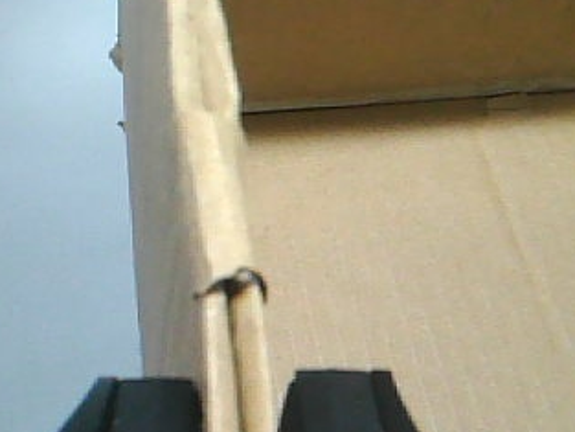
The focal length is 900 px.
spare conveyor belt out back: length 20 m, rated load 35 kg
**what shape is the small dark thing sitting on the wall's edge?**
It's a thin, curved piece, like a small hook or arc.

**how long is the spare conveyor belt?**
The spare conveyor belt is 20 m long.

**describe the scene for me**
The view looks down on part of an open cardboard box, with one wall running up the frame and the plain inside to its right. A small dark curved piece sits over the wall's top edge, and there's a plain bluish-grey surface on the left. Two dark gripper tips show at the bottom.

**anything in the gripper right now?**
The jaws are open on either side of the cardboard wall, and nothing looks clamped between them.

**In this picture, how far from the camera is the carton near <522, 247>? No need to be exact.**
About 347 mm.

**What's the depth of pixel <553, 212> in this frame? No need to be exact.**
About 356 mm.

